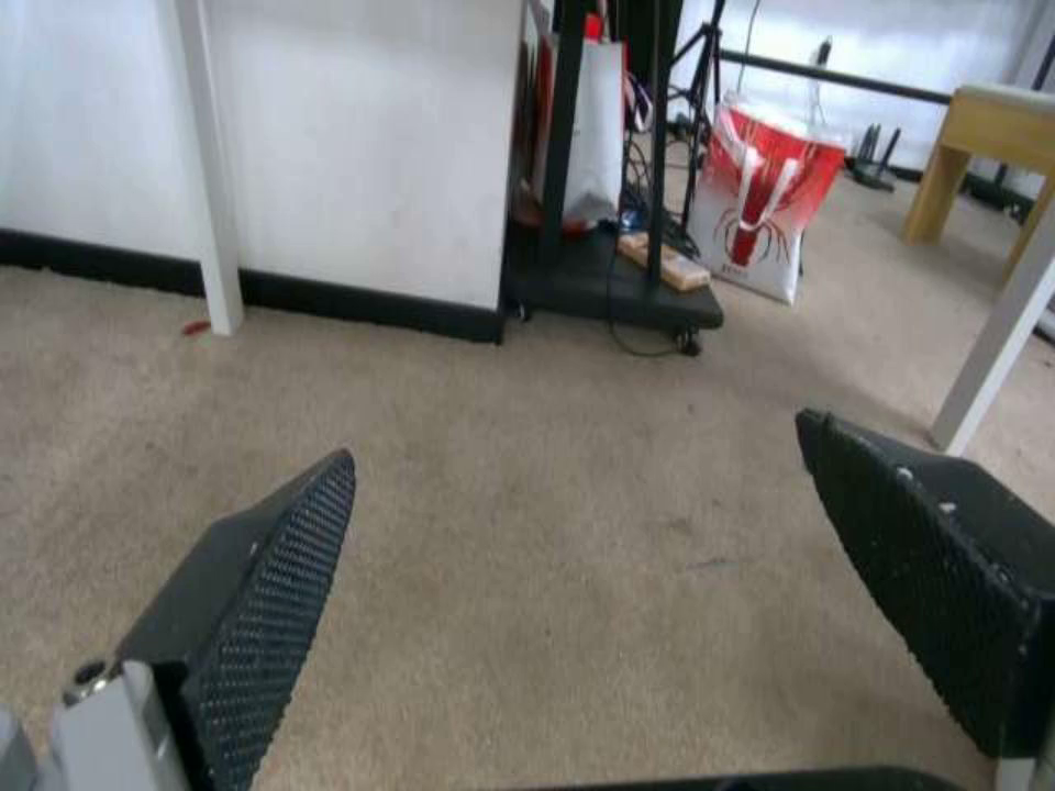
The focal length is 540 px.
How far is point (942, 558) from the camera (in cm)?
8.1
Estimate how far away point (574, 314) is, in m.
1.007
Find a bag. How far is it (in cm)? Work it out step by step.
Location: (770, 168)
Opposite edges: (699, 177), (810, 217)
Apparent size = sqrt((810 - 699)^2 + (217 - 177)^2) = 118 px
True size ≈ 25.4 cm
Depth = focal length * true size / apparent size = 540 * 25.4 / 118 = 116.2 cm
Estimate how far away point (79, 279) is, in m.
0.865
